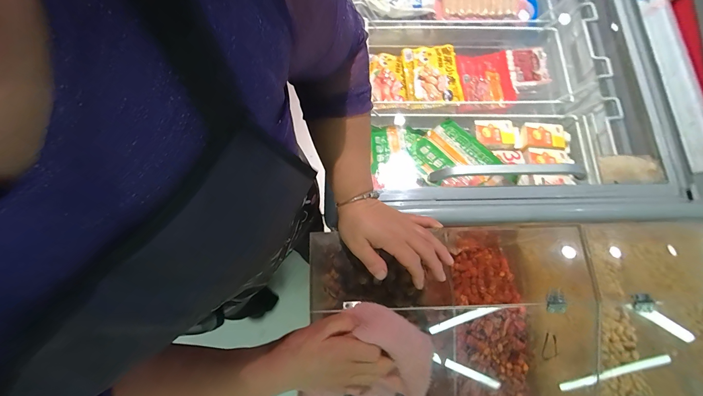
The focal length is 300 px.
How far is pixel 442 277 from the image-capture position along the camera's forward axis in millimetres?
405

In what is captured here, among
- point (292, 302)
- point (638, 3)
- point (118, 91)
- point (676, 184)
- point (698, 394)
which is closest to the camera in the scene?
point (118, 91)

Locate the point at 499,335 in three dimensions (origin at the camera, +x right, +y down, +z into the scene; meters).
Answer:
(0.280, 0.260, 0.565)

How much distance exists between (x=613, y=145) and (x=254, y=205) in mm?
907

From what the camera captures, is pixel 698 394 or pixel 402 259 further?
pixel 698 394

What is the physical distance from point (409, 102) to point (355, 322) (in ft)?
2.360

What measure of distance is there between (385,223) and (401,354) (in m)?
0.158

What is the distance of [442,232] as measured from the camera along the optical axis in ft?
1.505

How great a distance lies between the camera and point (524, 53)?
93.3 cm

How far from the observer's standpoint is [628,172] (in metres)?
0.626

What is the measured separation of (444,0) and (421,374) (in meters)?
1.057

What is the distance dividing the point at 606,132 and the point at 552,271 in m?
0.442

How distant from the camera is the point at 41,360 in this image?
0.536ft

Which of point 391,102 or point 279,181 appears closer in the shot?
point 279,181

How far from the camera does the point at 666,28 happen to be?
2.288 feet

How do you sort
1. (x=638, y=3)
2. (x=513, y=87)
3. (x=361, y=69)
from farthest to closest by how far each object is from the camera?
(x=513, y=87) > (x=638, y=3) > (x=361, y=69)

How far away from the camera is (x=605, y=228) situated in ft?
1.885

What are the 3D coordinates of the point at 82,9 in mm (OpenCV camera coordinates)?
(-116, -81, 128)

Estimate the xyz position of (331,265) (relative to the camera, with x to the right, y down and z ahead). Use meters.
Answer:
(-0.035, 0.117, 0.519)

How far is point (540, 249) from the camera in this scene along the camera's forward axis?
1.901 feet

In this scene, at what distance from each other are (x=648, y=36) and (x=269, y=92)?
0.961 metres

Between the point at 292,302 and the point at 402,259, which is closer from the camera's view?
the point at 402,259

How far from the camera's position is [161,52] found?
0.151 m
